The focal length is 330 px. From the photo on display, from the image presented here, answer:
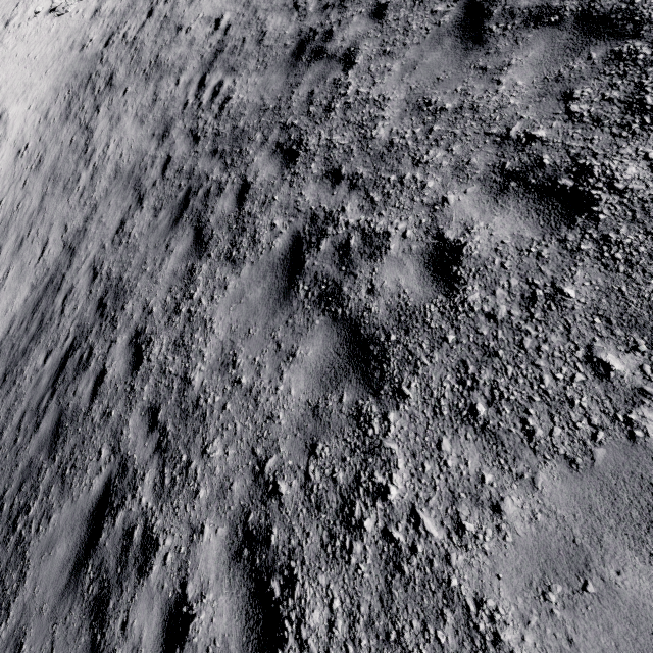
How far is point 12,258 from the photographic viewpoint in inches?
454

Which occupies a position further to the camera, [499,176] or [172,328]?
[172,328]

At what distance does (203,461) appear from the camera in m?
3.59

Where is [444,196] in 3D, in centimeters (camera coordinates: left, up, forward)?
(-123, 136, 342)

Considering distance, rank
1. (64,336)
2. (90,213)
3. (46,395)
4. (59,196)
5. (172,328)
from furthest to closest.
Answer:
(59,196), (90,213), (64,336), (46,395), (172,328)

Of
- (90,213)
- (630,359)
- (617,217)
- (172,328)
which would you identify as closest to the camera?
(630,359)

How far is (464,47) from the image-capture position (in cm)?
429

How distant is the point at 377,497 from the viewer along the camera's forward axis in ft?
8.18

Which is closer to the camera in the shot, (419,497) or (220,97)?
(419,497)

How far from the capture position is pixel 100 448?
471cm

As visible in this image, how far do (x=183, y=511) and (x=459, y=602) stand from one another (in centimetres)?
275

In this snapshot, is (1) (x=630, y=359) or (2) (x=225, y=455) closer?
(1) (x=630, y=359)

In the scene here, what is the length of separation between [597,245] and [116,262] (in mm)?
8619

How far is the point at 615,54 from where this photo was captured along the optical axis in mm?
3076

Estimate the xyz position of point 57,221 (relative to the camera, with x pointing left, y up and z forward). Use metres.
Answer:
(8.94, 3.48, 10.86)

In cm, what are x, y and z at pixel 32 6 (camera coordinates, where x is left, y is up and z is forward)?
(2031, 2207, 2253)

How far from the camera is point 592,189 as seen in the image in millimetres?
2648

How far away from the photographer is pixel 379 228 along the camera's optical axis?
371cm

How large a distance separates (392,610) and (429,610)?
0.81ft

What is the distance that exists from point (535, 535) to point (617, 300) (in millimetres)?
1634

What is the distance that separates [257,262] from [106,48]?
17.8 meters

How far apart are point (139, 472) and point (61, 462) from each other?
2.13 m

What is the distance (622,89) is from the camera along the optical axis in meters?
2.88
